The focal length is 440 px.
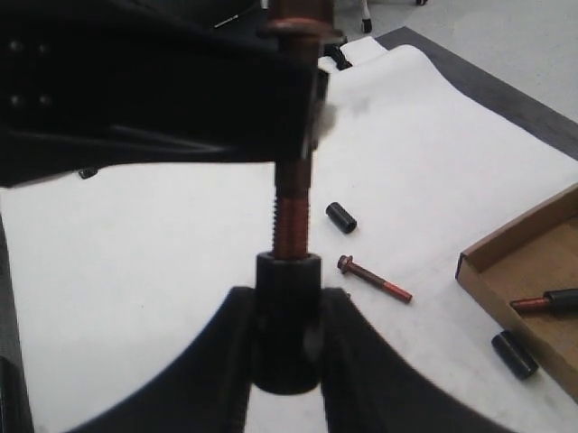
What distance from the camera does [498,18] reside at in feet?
7.166

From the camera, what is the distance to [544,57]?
6.258 feet

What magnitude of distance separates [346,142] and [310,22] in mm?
473

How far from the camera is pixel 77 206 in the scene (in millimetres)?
548

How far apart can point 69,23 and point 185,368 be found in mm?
73

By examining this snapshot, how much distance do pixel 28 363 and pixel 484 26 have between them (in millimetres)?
2311

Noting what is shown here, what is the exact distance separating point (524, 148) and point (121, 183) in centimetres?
49.2

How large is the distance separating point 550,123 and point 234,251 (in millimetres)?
414

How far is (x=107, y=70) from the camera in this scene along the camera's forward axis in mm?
97

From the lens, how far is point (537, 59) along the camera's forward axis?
190.3cm

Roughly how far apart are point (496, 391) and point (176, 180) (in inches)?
16.03

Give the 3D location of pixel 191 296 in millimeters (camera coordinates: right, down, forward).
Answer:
(-97, 98, 437)

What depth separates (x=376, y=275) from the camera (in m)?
0.418

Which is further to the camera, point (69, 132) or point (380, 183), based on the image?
point (380, 183)

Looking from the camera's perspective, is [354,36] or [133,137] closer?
[133,137]

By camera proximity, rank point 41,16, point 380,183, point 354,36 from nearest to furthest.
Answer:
point 41,16
point 380,183
point 354,36

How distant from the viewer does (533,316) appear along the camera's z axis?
37.9cm

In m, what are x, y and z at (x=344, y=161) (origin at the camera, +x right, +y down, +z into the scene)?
(0.067, -0.044, 0.544)

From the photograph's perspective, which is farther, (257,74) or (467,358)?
(467,358)

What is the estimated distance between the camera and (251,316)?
0.335ft

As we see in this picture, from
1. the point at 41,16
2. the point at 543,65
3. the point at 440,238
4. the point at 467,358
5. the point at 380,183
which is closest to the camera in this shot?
the point at 41,16

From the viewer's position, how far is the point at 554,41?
1.984 meters

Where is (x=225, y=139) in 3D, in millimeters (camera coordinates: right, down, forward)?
(-15, -13, 99)
